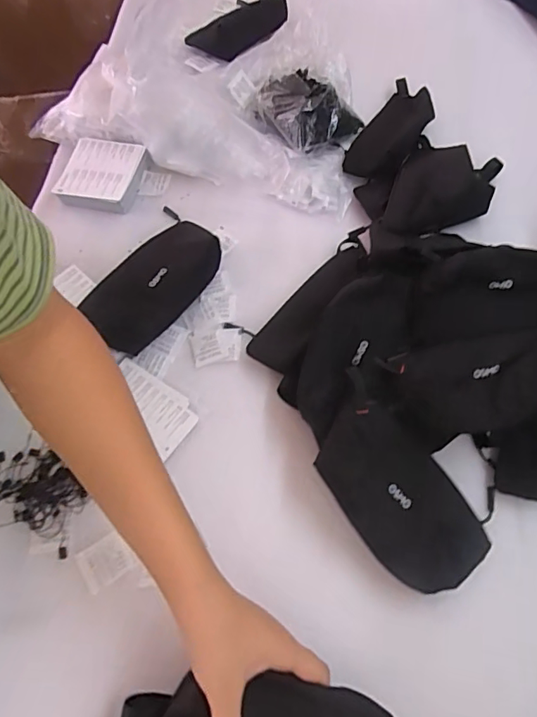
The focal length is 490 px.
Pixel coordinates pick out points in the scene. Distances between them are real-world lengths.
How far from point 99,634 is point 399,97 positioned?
0.763 m

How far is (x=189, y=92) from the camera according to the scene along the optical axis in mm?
646

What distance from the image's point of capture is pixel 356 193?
2.116ft

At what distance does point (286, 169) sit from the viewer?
2.093ft

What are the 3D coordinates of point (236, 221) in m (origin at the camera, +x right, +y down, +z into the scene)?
(-0.041, -0.188, 0.656)

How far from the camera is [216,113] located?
632 mm

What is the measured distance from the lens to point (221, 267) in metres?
0.635

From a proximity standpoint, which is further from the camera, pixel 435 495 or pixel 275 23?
pixel 275 23

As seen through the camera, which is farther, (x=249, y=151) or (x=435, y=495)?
(x=249, y=151)

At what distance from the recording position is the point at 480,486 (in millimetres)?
515

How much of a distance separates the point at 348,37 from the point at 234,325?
684 millimetres

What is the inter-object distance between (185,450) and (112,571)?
0.393 ft

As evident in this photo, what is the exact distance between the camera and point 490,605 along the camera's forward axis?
491 millimetres

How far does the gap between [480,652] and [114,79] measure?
31.74 inches

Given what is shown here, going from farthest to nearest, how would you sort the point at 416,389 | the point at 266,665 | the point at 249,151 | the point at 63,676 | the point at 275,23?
the point at 275,23, the point at 249,151, the point at 63,676, the point at 416,389, the point at 266,665

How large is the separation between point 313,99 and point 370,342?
369 mm

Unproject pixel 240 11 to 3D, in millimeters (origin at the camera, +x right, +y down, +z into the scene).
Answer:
(-50, -600, 781)

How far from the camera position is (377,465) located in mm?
485

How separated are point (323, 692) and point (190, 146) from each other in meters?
0.596

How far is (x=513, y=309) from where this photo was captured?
0.490 meters

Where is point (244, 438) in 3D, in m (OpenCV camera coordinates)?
(-0.021, 0.079, 0.556)

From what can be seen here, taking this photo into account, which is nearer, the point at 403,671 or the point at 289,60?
the point at 403,671

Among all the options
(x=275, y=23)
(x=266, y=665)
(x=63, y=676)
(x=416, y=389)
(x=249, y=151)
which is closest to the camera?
(x=266, y=665)
